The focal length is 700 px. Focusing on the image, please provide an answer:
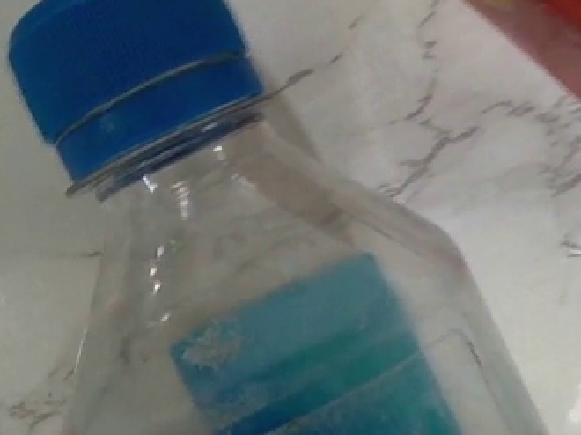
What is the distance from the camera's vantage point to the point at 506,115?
4.78 inches

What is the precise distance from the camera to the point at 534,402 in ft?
0.42

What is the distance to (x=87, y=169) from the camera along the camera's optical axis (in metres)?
0.09

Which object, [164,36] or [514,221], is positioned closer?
[164,36]

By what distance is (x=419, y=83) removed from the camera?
0.397ft

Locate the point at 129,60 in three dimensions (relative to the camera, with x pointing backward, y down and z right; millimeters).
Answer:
(-84, -19, -20)

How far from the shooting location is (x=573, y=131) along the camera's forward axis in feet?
0.40

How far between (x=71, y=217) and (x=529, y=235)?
83 millimetres

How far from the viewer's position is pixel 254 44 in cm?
12.1

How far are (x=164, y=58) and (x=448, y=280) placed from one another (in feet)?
0.21

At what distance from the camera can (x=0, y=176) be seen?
0.413 ft

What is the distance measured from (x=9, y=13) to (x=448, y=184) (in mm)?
84

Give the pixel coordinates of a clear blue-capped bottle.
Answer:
(291, 405)

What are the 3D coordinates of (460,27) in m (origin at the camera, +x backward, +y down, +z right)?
(-0.120, -0.033, 0.030)

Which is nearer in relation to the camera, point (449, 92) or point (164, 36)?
point (164, 36)

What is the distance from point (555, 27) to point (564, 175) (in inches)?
1.67

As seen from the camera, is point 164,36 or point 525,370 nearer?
point 164,36

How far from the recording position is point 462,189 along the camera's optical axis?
0.12 meters
